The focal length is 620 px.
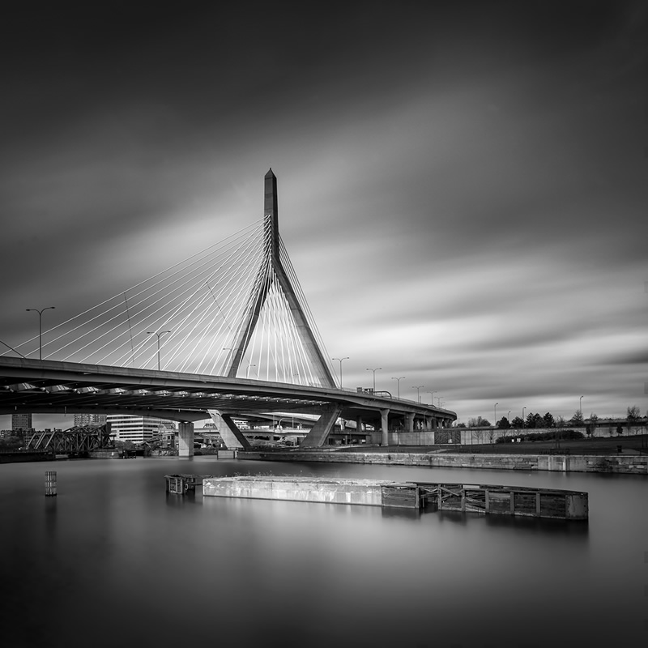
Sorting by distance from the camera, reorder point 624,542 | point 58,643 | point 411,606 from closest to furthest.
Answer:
point 58,643
point 411,606
point 624,542

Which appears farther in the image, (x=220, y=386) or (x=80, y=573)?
(x=220, y=386)

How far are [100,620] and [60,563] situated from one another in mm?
7576

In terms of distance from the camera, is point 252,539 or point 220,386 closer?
point 252,539

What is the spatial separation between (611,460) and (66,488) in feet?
152

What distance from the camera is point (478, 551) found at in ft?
77.5

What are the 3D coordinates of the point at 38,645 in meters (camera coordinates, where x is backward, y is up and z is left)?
(-14.65, -7.57, 6.72)

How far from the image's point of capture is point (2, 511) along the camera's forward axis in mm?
37594

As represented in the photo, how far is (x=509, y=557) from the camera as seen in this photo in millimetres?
22359

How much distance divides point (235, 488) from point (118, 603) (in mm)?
22026

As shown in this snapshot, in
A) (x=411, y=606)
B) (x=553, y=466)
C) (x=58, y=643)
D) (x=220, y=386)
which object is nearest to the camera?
(x=58, y=643)

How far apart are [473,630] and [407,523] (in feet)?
46.0

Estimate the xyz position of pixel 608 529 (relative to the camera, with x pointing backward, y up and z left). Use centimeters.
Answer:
(-2777, -916, -1270)

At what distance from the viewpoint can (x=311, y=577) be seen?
20672mm

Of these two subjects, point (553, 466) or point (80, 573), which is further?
point (553, 466)

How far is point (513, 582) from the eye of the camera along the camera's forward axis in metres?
19.5

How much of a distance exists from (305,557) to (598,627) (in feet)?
35.9

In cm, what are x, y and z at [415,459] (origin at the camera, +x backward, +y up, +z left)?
(-7175, -1563, -1050)

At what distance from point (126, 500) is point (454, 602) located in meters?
31.1

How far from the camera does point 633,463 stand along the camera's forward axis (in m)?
51.5

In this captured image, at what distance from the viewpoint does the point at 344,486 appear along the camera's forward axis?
3553 cm

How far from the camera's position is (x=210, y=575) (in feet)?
69.3

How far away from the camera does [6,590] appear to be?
748 inches
